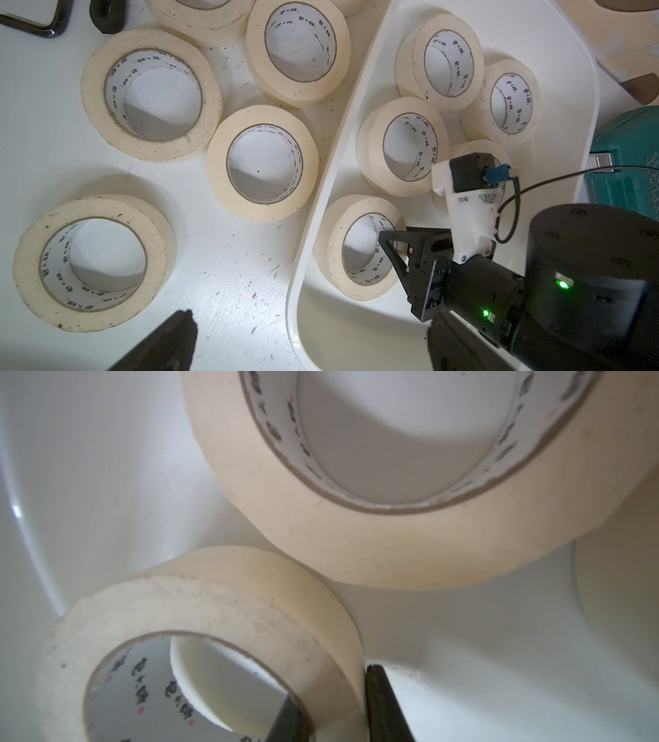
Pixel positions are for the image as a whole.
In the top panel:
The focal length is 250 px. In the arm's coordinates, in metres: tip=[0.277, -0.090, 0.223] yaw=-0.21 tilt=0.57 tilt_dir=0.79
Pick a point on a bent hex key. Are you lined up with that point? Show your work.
Bent hex key: pixel (34, 27)
Spot straight below the gripper: (256, 229)
Error right in the picture ≈ -0.199 m
Error up in the picture ≈ 0.187 m
Picture right, in the arm's axes = (cos(yaw), sin(yaw)) = (cos(-0.21), sin(-0.21)) = (0.978, -0.208)
Picture up, in the arm's axes = (-sin(yaw), cos(yaw)) = (0.208, 0.978)
Move = error right · picture right + error up · picture up = -0.199 · (0.978, -0.208) + 0.187 · (0.208, 0.978) = (-0.156, 0.224) m
Target = tip + move = (0.277, -0.090) + (-0.156, 0.224) = (0.121, 0.134) m
Distance to move = √((-0.156)² + 0.224²) = 0.273 m
Lined up (within 0.02 m)? 0.273 ≥ 0.02, so no
